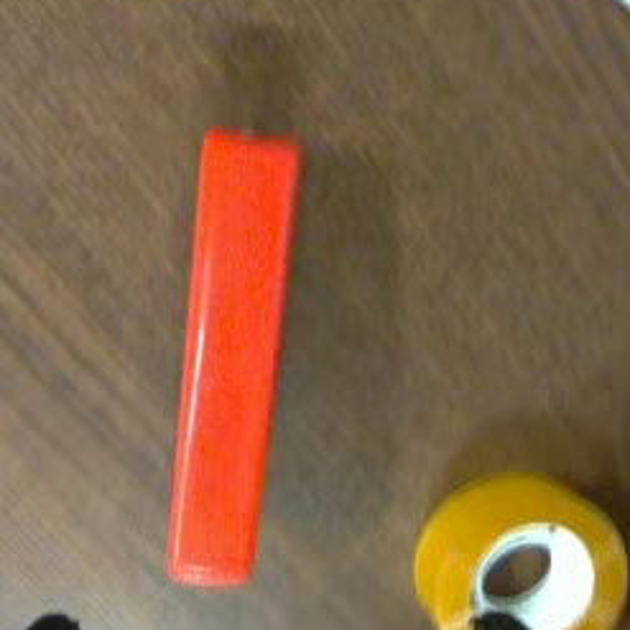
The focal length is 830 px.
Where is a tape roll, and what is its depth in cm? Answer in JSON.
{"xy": [521, 549], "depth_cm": 24.4}
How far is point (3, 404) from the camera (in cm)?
21.6
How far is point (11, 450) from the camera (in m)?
0.219
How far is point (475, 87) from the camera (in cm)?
21.8
